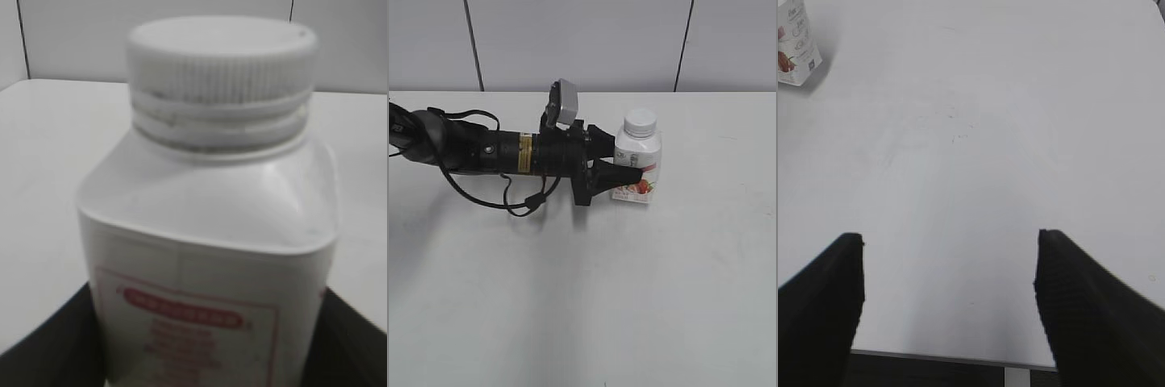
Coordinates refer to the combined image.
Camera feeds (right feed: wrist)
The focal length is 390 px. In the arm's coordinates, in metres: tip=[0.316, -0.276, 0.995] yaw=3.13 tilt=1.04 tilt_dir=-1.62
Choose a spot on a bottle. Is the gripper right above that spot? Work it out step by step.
Bottle: pixel (782, 39)
Where the gripper would land: (928, 382)
Gap right in the picture ~ -0.158 m
Gap up in the picture ~ 0.303 m
Picture right, in the arm's axes = (cos(yaw), sin(yaw)) = (cos(3.13), sin(3.13)) = (-1.000, 0.012)
Picture up, in the arm's axes = (-sin(yaw), cos(yaw)) = (-0.012, -1.000)
Move = gap right * picture right + gap up * picture up = -0.158 * (-1.000, 0.012) + 0.303 * (-0.012, -1.000) = (0.154, -0.305) m
Goal = tip + move = (0.316, -0.276) + (0.154, -0.305) = (0.470, -0.581) m
Distance to move = sqrt(0.154**2 + (-0.305)**2) = 0.342 m
Lined up (within 0.02 m)? 0.342 >= 0.02, so no
